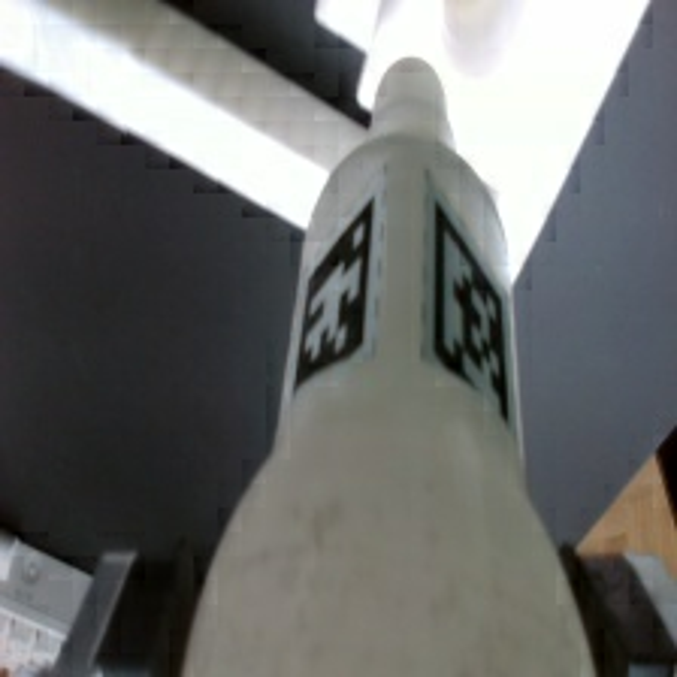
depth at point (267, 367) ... 29.5 cm
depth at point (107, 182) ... 24.7 cm
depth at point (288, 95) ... 21.2 cm
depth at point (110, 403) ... 31.8 cm
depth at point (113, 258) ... 26.7 cm
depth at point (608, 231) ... 24.2 cm
